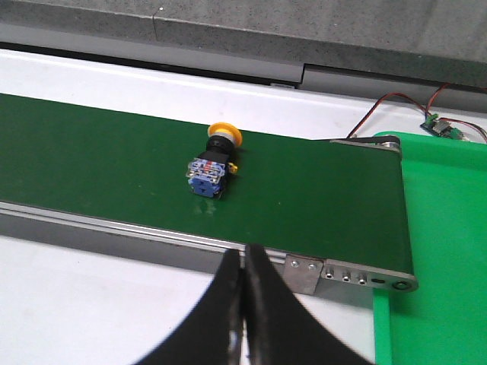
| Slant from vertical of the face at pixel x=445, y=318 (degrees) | 90 deg |
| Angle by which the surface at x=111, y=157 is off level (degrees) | 1 deg |
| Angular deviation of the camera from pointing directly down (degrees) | 39 deg |
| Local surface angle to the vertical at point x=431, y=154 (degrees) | 18 deg |
